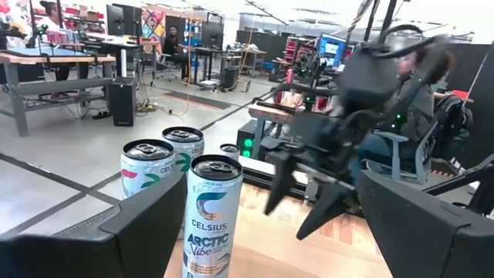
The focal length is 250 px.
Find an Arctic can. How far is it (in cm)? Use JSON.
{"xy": [225, 147], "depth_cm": 68.3}
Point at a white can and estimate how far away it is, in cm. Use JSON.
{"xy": [184, 137], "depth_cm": 32.3}
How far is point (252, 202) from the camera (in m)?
0.732
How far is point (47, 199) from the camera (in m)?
1.844
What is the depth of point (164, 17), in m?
5.185
